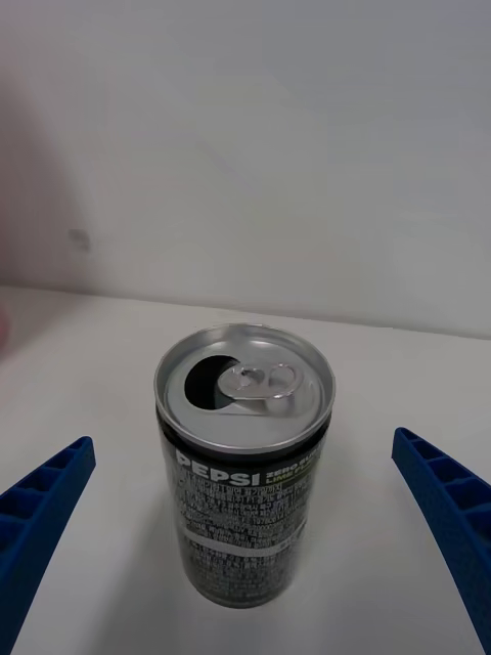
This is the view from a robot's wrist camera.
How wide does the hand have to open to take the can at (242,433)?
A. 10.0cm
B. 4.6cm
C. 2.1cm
B
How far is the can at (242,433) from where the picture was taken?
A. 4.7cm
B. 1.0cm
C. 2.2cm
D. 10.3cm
D
